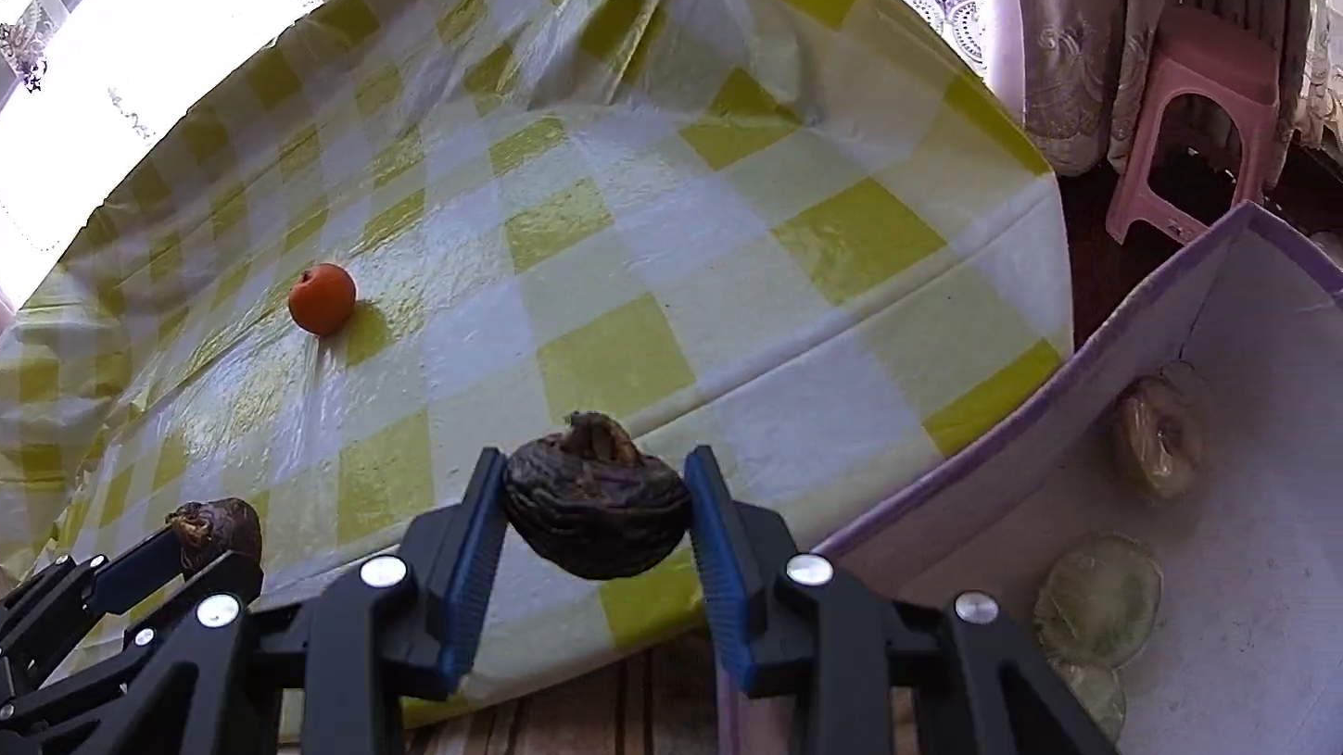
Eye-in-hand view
How wide is the small dark fruit at pixel column 593, row 506 from the gripper's point of view?
=> 36 millimeters
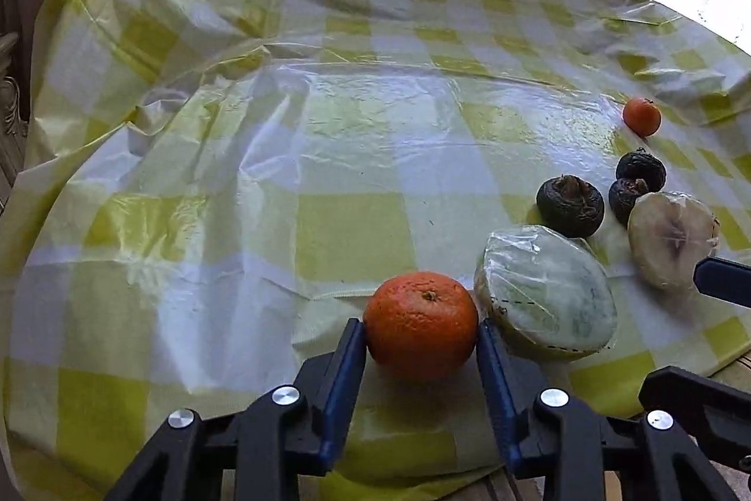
How wide is the fruit at pixel column 422, row 319 from the gripper's point of view?
=> 37 millimeters
